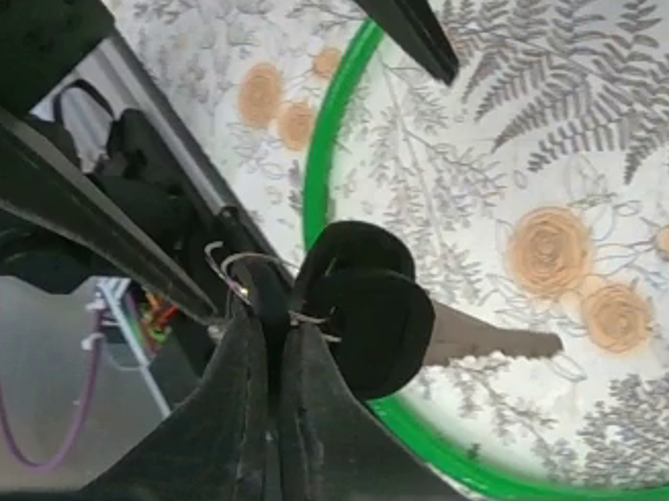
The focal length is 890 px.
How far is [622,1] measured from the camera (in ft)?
1.224

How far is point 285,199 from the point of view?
503mm

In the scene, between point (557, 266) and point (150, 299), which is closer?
point (557, 266)

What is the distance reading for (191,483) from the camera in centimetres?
7.9

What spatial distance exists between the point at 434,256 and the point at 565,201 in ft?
0.236

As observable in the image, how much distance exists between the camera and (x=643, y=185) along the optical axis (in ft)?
1.186

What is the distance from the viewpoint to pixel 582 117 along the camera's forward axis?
15.02 inches

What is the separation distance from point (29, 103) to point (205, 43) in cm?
34.9

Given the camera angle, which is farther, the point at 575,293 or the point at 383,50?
the point at 383,50

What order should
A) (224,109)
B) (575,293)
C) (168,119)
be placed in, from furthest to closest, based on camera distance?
(168,119) → (224,109) → (575,293)

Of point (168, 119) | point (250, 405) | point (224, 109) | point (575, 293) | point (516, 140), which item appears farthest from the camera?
point (168, 119)

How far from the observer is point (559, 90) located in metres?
0.390

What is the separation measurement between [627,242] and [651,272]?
0.016 meters

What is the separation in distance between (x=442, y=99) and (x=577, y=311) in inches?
4.89

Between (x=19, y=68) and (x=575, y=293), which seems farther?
(x=575, y=293)

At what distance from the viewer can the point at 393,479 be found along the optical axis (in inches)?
3.23

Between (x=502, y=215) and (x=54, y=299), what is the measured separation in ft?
1.295

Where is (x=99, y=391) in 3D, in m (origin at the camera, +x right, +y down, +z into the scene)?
(-0.166, 0.099, 0.614)

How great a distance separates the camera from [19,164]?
18.8cm

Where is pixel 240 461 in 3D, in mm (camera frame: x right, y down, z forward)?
(-9, 20, 86)

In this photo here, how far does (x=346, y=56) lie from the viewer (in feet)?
1.532

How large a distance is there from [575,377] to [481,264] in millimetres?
67

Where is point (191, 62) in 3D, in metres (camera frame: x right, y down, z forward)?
(-0.095, -0.124, 0.577)
